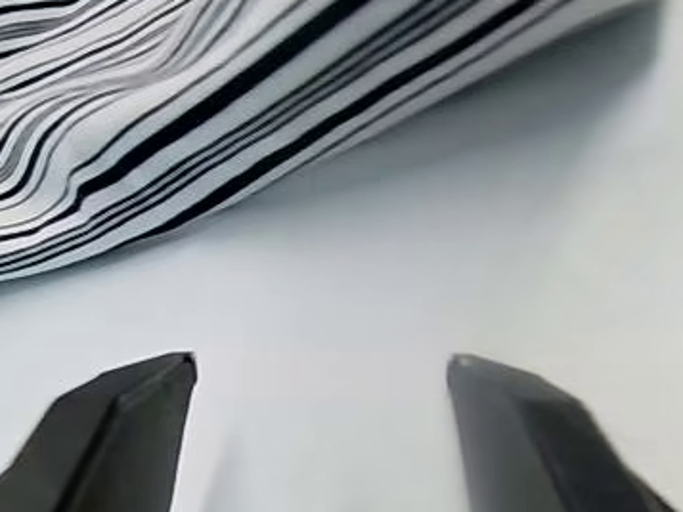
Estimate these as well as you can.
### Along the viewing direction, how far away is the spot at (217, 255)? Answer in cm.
14.4

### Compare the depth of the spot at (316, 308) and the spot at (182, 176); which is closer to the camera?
spot at (316, 308)

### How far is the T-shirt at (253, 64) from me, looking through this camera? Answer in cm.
13.1

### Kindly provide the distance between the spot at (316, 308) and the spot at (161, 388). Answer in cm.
5.0

